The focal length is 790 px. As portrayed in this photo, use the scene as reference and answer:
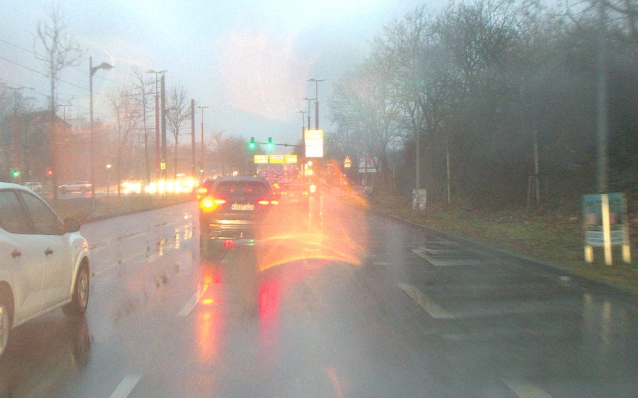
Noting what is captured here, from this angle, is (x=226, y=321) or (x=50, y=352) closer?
(x=50, y=352)

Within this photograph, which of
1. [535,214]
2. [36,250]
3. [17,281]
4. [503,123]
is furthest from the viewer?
[503,123]

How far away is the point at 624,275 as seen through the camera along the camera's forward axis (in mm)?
12444

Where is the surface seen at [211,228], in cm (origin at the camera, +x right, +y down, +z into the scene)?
(-229, 60, 1692)

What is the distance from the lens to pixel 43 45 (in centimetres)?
2837

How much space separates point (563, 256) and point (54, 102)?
20015 mm

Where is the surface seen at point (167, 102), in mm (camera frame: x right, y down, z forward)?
(-10390, -6324, 54323)

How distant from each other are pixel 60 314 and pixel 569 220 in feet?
59.0

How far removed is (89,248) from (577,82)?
84.2 feet

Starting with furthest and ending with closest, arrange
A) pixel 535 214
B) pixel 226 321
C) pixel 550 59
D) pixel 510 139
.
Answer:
pixel 510 139 > pixel 550 59 > pixel 535 214 > pixel 226 321

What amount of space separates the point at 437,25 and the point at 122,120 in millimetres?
22278

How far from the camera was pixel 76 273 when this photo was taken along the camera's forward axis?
8628 mm

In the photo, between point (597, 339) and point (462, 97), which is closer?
point (597, 339)

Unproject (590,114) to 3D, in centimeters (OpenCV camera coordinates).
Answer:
(1000, -298, 2939)

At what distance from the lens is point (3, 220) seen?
21.3ft

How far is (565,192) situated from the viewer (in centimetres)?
2532

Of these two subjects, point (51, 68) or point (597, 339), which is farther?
point (51, 68)

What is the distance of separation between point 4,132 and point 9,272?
184ft

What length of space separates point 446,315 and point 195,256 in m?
8.47

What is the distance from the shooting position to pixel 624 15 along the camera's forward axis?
1835 cm

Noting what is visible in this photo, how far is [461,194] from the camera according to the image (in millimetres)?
41441

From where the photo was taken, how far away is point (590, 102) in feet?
94.8

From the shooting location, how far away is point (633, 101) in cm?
2550
